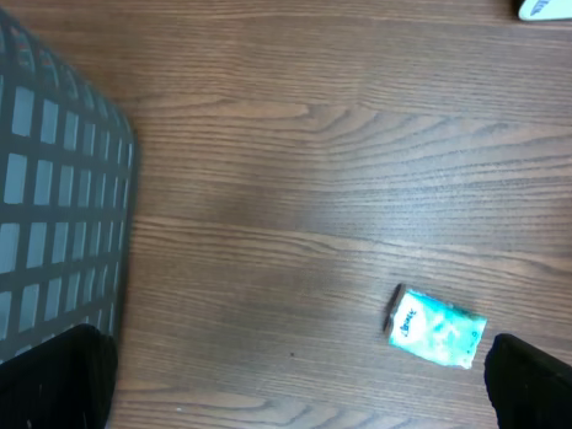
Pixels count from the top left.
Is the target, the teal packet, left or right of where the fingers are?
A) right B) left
A)
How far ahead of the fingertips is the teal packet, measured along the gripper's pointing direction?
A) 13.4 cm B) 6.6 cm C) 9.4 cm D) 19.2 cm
D)
